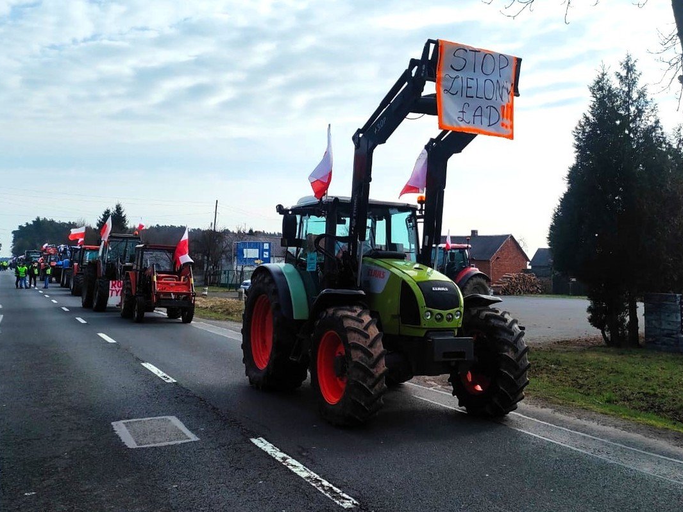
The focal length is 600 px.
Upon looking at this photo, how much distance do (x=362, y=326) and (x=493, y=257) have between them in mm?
54273

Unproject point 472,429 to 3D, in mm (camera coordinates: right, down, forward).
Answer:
(1354, 1785, 6174)

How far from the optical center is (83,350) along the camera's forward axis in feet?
36.3

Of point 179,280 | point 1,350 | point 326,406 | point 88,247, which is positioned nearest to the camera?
point 326,406

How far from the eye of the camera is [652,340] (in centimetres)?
1306

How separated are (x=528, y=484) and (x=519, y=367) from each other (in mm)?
1859

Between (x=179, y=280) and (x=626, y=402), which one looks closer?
(x=626, y=402)

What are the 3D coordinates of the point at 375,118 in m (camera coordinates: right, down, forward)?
(0.38, -1.55, 6.76)

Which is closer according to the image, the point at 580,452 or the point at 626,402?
the point at 580,452

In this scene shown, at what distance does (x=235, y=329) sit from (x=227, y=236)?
4235cm

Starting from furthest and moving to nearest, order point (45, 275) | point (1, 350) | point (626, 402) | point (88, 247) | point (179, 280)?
1. point (45, 275)
2. point (88, 247)
3. point (179, 280)
4. point (1, 350)
5. point (626, 402)

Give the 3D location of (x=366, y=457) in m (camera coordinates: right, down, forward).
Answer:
(0.21, 1.74, 5.15)

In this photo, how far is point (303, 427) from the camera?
6.09 metres

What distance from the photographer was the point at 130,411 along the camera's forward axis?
6653mm

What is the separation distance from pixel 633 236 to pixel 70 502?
41.0 ft

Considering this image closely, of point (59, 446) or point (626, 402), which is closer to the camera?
point (59, 446)

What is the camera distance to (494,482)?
4.61 m

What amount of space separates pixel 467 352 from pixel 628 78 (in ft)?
35.3

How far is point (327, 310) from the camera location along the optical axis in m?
6.25

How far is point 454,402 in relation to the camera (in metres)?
7.54

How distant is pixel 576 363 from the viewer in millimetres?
10765

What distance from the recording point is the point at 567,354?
39.0ft

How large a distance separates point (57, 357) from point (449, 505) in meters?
8.42
